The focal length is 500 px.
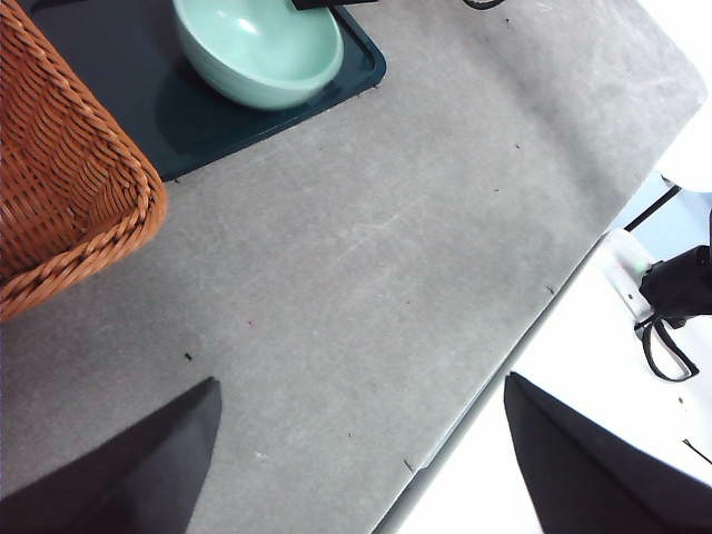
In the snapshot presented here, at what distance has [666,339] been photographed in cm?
49.9

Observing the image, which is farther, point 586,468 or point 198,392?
point 198,392

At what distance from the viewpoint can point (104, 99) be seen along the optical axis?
0.344 m

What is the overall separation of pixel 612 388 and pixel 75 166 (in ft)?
1.464

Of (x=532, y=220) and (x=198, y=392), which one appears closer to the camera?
(x=198, y=392)

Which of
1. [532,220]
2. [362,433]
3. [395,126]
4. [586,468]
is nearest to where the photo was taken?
[586,468]

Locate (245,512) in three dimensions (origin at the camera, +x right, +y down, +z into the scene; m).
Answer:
(-0.067, 0.138, 0.285)

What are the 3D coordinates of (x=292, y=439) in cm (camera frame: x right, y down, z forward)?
(-4.5, 10.6, 31.2)

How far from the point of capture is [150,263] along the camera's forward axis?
0.317 meters

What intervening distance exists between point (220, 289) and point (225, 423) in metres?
0.084

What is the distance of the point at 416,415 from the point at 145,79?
0.308 metres

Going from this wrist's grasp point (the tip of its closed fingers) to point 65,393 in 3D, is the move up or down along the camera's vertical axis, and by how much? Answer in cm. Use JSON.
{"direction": "down", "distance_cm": 3.7}

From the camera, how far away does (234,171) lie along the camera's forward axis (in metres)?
0.370

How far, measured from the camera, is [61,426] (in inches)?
10.38

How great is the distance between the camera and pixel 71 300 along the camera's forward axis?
28.9 centimetres

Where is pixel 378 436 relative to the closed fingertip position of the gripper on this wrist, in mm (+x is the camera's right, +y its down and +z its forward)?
(9, 83, 214)

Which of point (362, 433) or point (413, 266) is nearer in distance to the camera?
point (362, 433)

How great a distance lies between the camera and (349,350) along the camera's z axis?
0.352 meters

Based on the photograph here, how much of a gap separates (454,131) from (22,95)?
13.87 inches

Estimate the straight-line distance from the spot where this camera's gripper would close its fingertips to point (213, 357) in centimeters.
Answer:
21.1

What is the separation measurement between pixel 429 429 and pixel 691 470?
0.273 metres

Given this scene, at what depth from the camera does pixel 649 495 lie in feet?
0.238

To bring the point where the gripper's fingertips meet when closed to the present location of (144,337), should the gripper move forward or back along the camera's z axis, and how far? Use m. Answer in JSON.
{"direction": "forward", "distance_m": 0.175}

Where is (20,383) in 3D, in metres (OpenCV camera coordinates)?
(-0.178, 0.060, 0.263)

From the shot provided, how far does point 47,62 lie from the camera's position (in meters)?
0.272

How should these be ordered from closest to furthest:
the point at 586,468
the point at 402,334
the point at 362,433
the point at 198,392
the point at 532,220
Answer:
the point at 586,468
the point at 198,392
the point at 362,433
the point at 402,334
the point at 532,220

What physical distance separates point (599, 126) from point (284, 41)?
403mm
